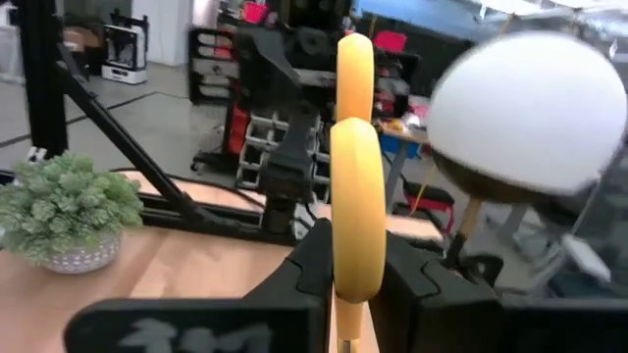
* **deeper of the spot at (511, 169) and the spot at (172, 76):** the spot at (172, 76)
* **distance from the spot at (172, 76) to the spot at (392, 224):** 208.3 inches
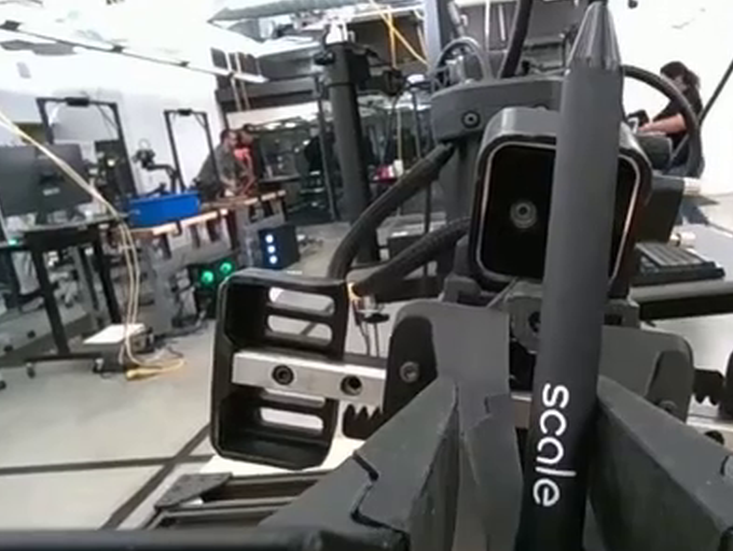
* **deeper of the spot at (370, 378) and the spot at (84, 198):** the spot at (84, 198)
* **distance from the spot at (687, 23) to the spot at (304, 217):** 149.7 inches
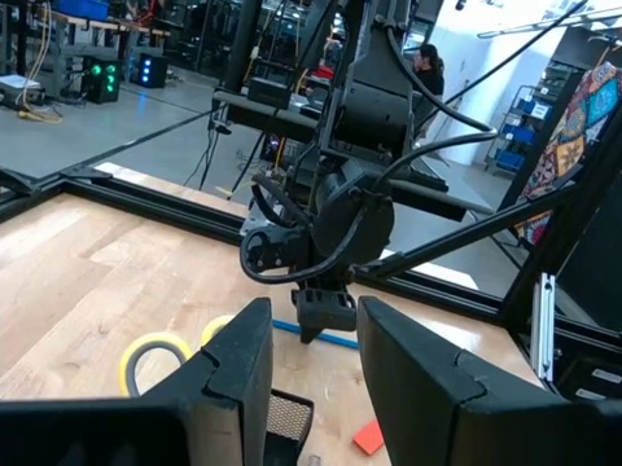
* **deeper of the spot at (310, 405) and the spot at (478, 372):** the spot at (310, 405)
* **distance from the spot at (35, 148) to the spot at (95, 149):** 17.3 inches
